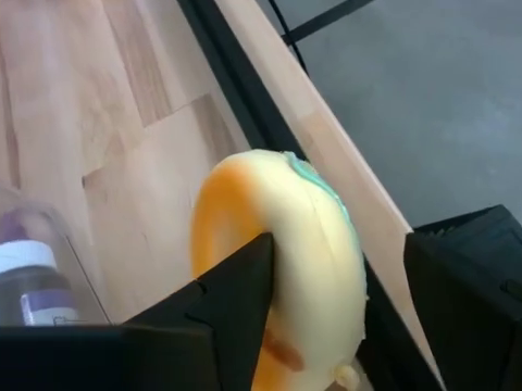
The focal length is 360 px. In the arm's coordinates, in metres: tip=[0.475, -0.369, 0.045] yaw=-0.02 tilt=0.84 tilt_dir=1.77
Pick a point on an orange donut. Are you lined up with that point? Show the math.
Orange donut: pixel (282, 270)
Where the gripper would land if it went straight down: (346, 255)
Offset right in the image ≈ -0.016 m
Offset up in the image ≈ -0.007 m
Image right, in the arm's axes = (cos(yaw), sin(yaw)) = (cos(-0.02), sin(-0.02)) = (1.000, -0.020)
Image up, in the arm's axes = (-sin(yaw), cos(yaw)) = (0.020, 1.000)
Move = offset right * image right + offset up * image up = -0.016 * (1.000, -0.020) + (-0.007) * (0.020, 1.000) = (-0.016, -0.007) m
Goal = tip + move = (0.475, -0.369) + (-0.016, -0.007) = (0.459, -0.376) m
Distance to move = sqrt((-0.016)^2 + (-0.007)^2) = 0.017 m
Lined up (within 0.02 m)? 0.017 < 0.02, so yes
